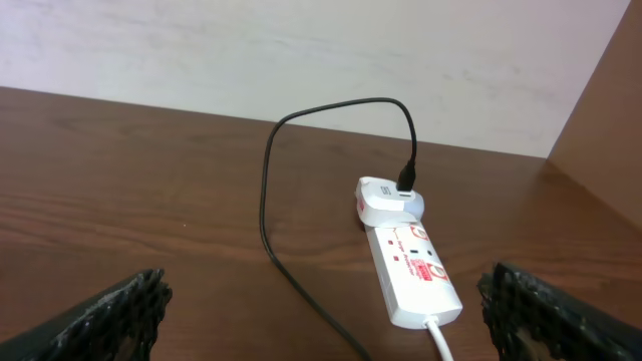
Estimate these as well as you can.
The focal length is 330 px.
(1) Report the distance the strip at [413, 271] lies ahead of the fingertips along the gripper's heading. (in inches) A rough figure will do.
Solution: 6
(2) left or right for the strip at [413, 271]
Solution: right
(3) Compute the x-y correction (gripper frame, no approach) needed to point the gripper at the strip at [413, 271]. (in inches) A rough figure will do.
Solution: right by 3, then down by 5
